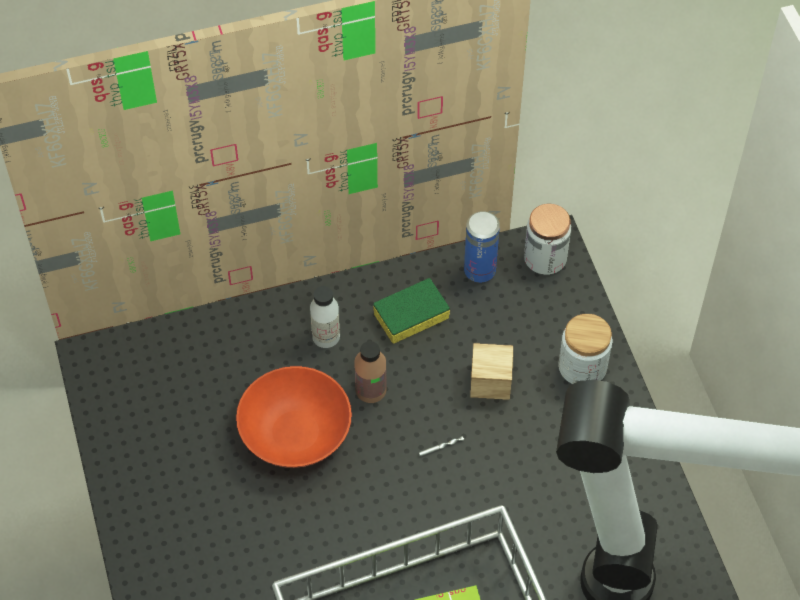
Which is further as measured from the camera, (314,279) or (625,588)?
(314,279)

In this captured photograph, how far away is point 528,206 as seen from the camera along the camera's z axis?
3.752 meters

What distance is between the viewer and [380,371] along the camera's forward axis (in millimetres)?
2711

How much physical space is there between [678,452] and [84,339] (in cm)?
105.4

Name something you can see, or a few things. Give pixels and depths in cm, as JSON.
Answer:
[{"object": "bowl", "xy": [293, 416], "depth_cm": 276.1}]

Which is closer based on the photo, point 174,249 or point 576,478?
point 576,478

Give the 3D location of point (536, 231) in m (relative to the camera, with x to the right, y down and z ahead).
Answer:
(0.219, -0.110, 2.826)

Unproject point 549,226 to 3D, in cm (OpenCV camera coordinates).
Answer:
(24.0, -11.8, 283.0)

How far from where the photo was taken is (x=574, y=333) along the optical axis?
8.945 feet

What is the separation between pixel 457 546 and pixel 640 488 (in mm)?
301

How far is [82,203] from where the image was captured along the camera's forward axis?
3044 millimetres

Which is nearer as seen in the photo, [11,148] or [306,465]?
[306,465]

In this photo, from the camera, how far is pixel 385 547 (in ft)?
8.328

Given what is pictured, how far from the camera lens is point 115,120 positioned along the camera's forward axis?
2.892 meters

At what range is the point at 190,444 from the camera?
273.8 centimetres

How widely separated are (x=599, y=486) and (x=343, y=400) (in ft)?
1.825

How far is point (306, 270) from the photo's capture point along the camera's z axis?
3.411 m

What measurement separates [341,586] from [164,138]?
847mm
